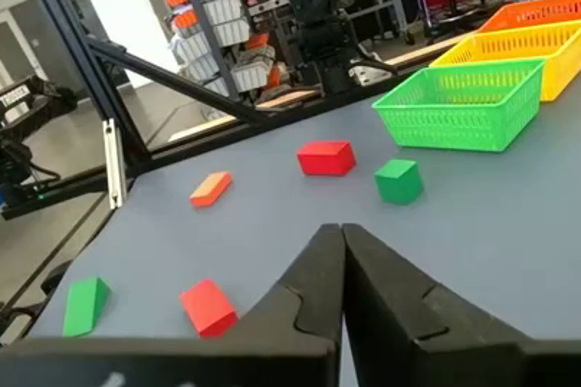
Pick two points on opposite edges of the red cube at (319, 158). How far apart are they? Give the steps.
Actual size ≈ 6.4 cm
Opposite edges: (298, 158), (354, 158)
Size in the image = 354 − 298 = 56 px
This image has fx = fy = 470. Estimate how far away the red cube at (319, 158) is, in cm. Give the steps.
Depth = focal length × actual size ÷ size in the image = 470 × 6.4 ÷ 56 = 53.7 cm
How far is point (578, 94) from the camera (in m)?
0.472
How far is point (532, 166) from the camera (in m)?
0.387
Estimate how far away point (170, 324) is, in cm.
36.6
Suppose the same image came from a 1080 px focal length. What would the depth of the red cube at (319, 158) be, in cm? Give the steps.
Depth = focal length × actual size ÷ size in the image = 1080 × 6.4 ÷ 56 = 123.4 cm
